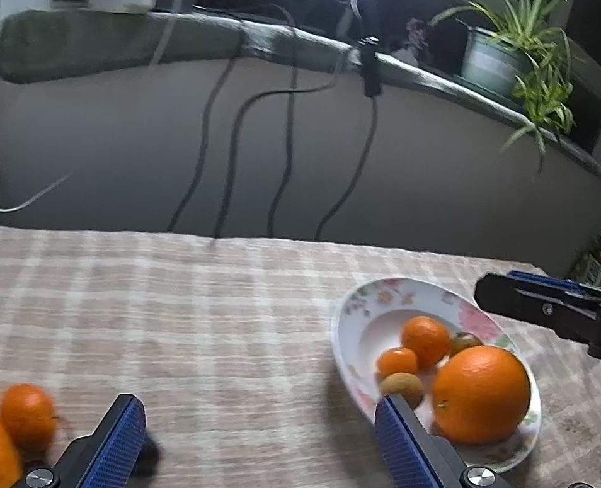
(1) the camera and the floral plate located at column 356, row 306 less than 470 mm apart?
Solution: Yes.
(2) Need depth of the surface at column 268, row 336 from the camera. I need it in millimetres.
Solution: Around 275 mm.
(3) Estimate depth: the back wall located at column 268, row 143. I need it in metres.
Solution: Close to 0.473 m.
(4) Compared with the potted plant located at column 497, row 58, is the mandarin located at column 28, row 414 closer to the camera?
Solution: Yes.
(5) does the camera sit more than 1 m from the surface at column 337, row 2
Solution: No.
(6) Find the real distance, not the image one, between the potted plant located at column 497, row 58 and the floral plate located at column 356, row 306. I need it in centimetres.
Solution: Estimated: 52.5 cm.
